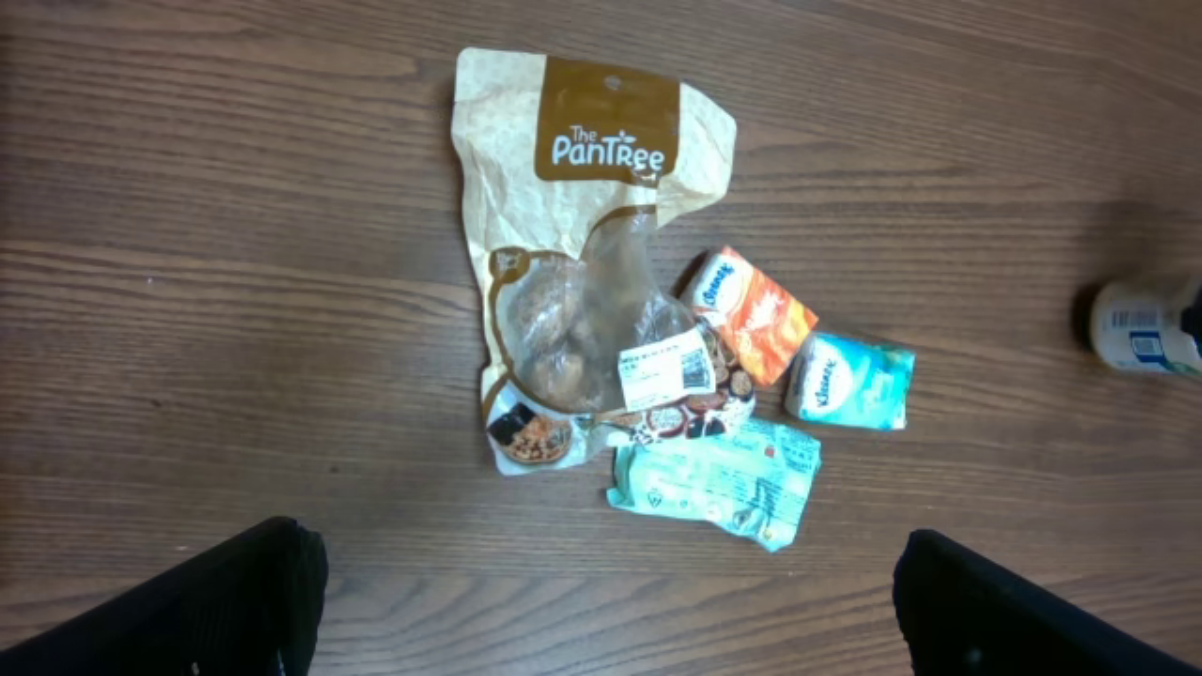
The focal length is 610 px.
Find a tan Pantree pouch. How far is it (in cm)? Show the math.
Location: (594, 143)
Opposite edges: (563, 465), (599, 65)
Apparent size = √((599 - 563)² + (465 - 65)²) = 402 px
Real size ≈ 20.5 cm
Distance = focal length × real size / apparent size = 610 × 20.5 / 402 = 31.1 cm
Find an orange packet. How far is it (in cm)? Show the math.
Location: (740, 301)
Opposite edges: (696, 277), (793, 354)
Apparent size = √((793 - 696)² + (354 - 277)²) = 124 px
Real size ≈ 7.5 cm
Distance = focal length × real size / apparent size = 610 × 7.5 / 124 = 36.9 cm
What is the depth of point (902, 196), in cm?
41.0
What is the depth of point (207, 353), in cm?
30.6
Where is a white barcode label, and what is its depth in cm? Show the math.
Location: (665, 368)
Opposite edges: (620, 381), (709, 359)
Apparent size = √((709 - 620)² + (381 - 359)²) = 92 px
Real size ≈ 4.7 cm
Distance = focal length × real size / apparent size = 610 × 4.7 / 92 = 31.2 cm
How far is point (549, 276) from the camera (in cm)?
31.8
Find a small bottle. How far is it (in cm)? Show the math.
Location: (1146, 318)
Opposite edges: (1145, 276), (1145, 370)
Apparent size = 370 - 276 = 94 px
Real size ≈ 6.4 cm
Distance = focal length × real size / apparent size = 610 × 6.4 / 94 = 41.5 cm
